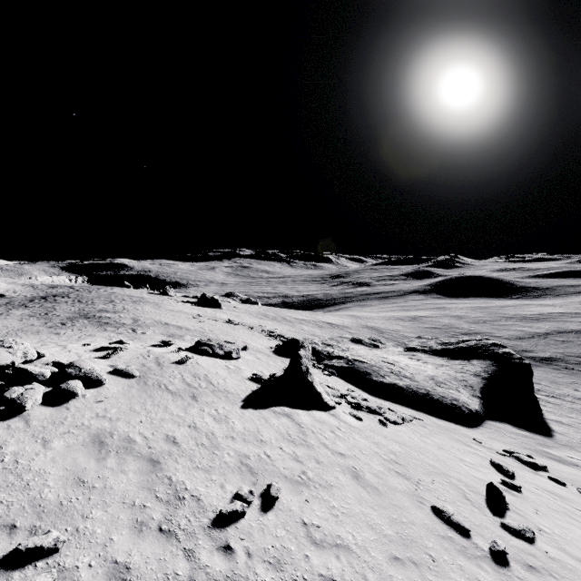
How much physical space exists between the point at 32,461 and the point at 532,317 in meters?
92.5

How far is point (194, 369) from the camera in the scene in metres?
15.4

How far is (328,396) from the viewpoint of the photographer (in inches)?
687

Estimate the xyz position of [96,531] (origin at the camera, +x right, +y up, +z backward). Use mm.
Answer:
(-4050, -5036, -6070)

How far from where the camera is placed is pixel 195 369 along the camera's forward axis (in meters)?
15.5

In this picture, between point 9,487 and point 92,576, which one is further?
point 9,487

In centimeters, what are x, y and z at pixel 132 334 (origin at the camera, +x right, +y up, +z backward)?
(-1368, -382, -2523)

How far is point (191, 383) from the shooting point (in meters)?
13.7

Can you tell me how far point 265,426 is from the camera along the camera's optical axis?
1186cm

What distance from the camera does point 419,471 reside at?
1190 cm

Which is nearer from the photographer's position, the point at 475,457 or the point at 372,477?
the point at 372,477

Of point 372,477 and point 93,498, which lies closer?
point 93,498

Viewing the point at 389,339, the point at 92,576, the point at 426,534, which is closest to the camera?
the point at 92,576

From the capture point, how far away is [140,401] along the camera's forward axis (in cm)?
1109

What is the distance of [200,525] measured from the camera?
6844mm

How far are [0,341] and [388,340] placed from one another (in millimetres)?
51559

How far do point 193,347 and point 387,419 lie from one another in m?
12.9

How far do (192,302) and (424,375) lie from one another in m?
47.7

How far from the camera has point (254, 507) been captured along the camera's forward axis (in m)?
7.80

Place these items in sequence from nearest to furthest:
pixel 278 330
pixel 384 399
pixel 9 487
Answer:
pixel 9 487
pixel 384 399
pixel 278 330

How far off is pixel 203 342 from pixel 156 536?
13897 millimetres

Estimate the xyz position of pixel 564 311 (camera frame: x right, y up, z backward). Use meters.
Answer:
(71.19, -5.55, -75.56)

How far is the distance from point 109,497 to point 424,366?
1243 inches
